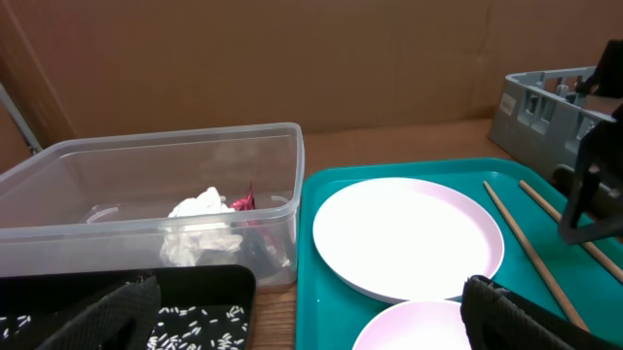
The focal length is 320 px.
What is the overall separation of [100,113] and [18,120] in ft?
0.586

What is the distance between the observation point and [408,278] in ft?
0.958

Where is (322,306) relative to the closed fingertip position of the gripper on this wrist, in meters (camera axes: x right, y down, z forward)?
(0.010, 0.081, 0.183)

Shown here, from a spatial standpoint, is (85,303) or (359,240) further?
(359,240)

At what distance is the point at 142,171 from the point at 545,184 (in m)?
0.515

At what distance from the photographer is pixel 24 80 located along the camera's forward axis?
0.605 metres

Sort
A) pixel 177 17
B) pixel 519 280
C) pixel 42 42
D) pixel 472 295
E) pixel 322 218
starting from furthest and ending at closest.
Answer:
1. pixel 42 42
2. pixel 177 17
3. pixel 322 218
4. pixel 519 280
5. pixel 472 295

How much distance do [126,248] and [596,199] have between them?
479mm

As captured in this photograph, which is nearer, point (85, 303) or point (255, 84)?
point (85, 303)

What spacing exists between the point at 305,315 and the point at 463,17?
0.529 metres

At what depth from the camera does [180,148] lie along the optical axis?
407 millimetres

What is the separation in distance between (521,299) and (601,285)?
291 mm

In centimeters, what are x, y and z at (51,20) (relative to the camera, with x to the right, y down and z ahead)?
(-45.2, -26.9, 54.2)

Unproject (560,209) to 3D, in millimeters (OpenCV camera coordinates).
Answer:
(280, 38, 354)

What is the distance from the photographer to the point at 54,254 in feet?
0.860

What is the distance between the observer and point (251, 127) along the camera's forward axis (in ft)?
1.294

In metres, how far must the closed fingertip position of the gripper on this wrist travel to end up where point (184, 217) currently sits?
0.178

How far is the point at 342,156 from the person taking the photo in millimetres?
526

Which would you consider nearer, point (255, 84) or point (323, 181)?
point (323, 181)

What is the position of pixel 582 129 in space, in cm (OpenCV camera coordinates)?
(31.6, -5.5, 36.6)

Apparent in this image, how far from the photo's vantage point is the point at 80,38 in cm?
55.5

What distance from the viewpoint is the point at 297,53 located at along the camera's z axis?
55.2 cm

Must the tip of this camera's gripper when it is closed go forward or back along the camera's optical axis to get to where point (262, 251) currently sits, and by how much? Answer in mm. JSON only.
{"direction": "forward", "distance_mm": 174}

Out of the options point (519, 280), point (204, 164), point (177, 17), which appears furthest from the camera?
point (177, 17)

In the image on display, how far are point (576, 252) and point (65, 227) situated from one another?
0.458 metres

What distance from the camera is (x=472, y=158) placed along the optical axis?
1.464ft

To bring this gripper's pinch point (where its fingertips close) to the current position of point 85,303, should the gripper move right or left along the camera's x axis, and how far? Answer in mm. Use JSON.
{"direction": "left", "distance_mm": 49}
